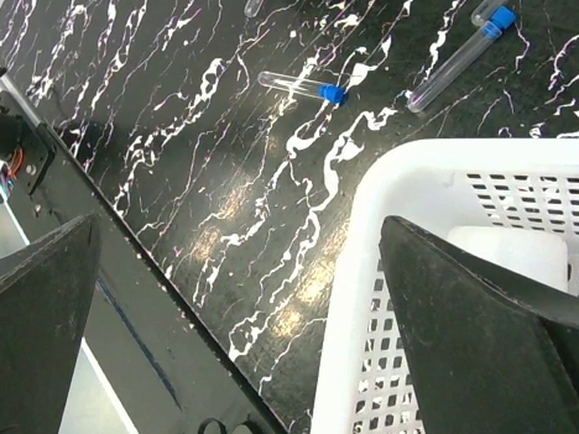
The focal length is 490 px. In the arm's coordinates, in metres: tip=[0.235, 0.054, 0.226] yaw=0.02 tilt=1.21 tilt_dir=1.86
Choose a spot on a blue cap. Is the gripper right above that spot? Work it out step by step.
Blue cap: pixel (334, 94)
Where the gripper would land: (435, 260)
Gap right in the image ~ -0.060 m
Gap up in the image ~ 0.130 m
Image right, in the arm's axes = (cos(yaw), sin(yaw)) = (cos(0.02), sin(0.02)) = (1.000, 0.020)
Image up, in the arm's axes = (-sin(yaw), cos(yaw)) = (-0.020, 1.000)
Move = gap right * image right + gap up * image up = -0.060 * (1.000, 0.020) + 0.130 * (-0.020, 1.000) = (-0.063, 0.129) m
Goal = tip + move = (0.235, 0.054) + (-0.063, 0.129) = (0.172, 0.183) m
Distance to move = sqrt((-0.063)**2 + 0.129**2) = 0.144 m
Lined up (within 0.02 m)? 0.144 >= 0.02, so no
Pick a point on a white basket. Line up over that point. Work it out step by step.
White basket: pixel (570, 189)
Where the gripper would land: (435, 260)
Gap right in the image ~ 0.084 m
Gap up in the image ~ 0.023 m
Image right, in the arm's axes = (cos(yaw), sin(yaw)) = (cos(0.02), sin(0.02)) = (1.000, 0.020)
Image up, in the arm's axes = (-sin(yaw), cos(yaw)) = (-0.020, 1.000)
Move = gap right * image right + gap up * image up = 0.084 * (1.000, 0.020) + 0.023 * (-0.020, 1.000) = (0.084, 0.025) m
Goal = tip + move = (0.235, 0.054) + (0.084, 0.025) = (0.319, 0.079) m
Distance to move = sqrt(0.084**2 + 0.025**2) = 0.088 m
Lined up before moving (within 0.02 m)? 0.088 >= 0.02, so no
